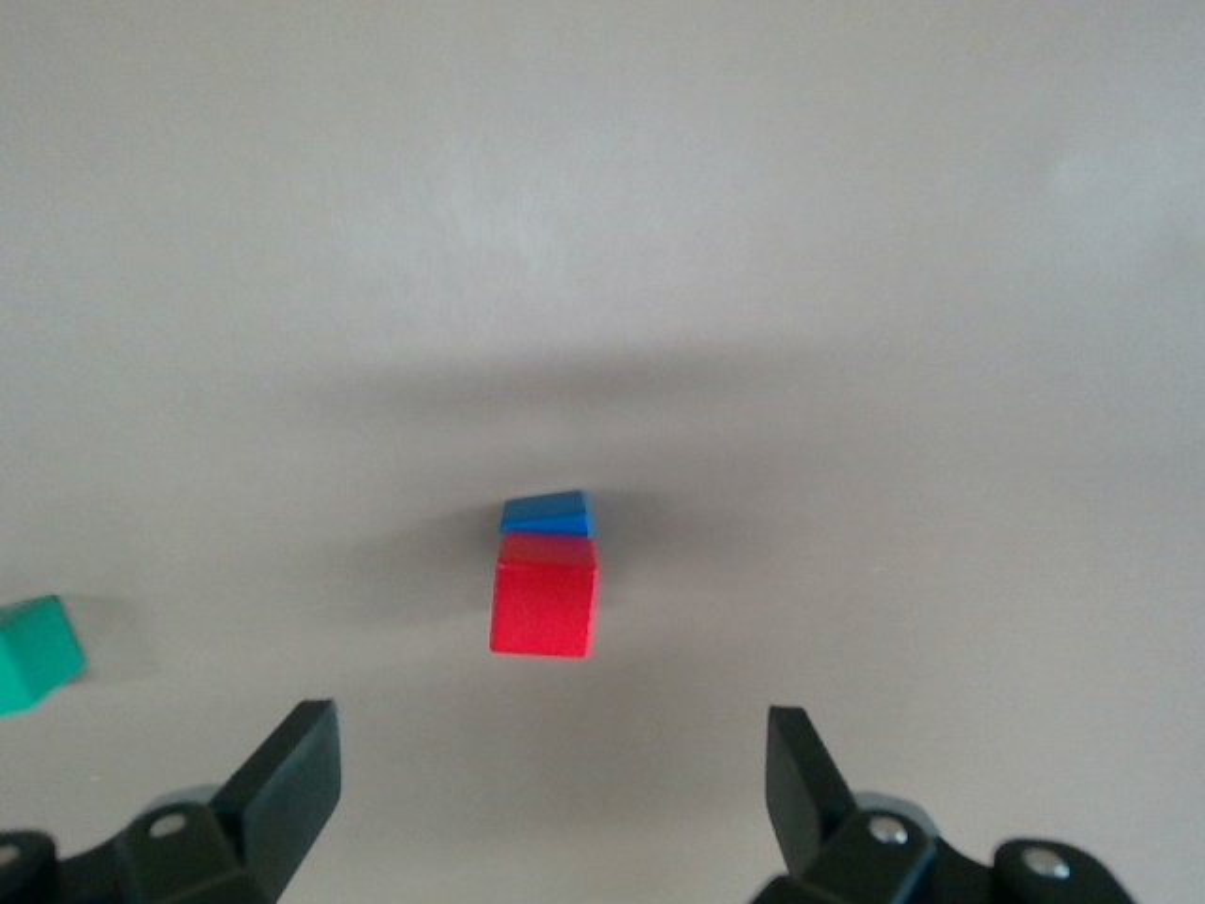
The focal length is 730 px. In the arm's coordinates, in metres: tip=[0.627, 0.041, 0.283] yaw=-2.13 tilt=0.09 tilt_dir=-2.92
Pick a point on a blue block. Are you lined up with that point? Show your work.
Blue block: pixel (558, 513)
Where the gripper would land: (553, 468)
Gap right in the image ~ 0.002 m
Gap up in the image ~ -0.018 m
Image right, in the arm's axes = (cos(yaw), sin(yaw)) = (cos(-2.13), sin(-2.13)) = (-0.531, -0.848)
Image up, in the arm's axes = (-sin(yaw), cos(yaw)) = (0.848, -0.531)
Move = gap right * image right + gap up * image up = 0.002 * (-0.531, -0.848) + (-0.018) * (0.848, -0.531) = (-0.016, 0.008) m
New position = tip + move = (0.627, 0.041) + (-0.016, 0.008) = (0.611, 0.049) m
Distance to move = sqrt((-0.016)**2 + 0.008**2) = 0.018 m
Lined up (within 0.02 m)? 0.018 < 0.02, so yes
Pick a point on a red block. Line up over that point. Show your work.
Red block: pixel (546, 575)
Where the gripper would land: (553, 468)
Gap right in the image ~ -0.005 m
Gap up in the image ~ -0.032 m
Image right, in the arm's axes = (cos(yaw), sin(yaw)) = (cos(-2.13), sin(-2.13)) = (-0.531, -0.848)
Image up, in the arm's axes = (-sin(yaw), cos(yaw)) = (0.848, -0.531)
Move = gap right * image right + gap up * image up = -0.005 * (-0.531, -0.848) + (-0.032) * (0.848, -0.531) = (-0.024, 0.021) m
New position = tip + move = (0.627, 0.041) + (-0.024, 0.021) = (0.603, 0.062) m
Distance to move = sqrt((-0.024)**2 + 0.021**2) = 0.032 m
Lined up already (within 0.02 m)? 0.032 >= 0.02, so no
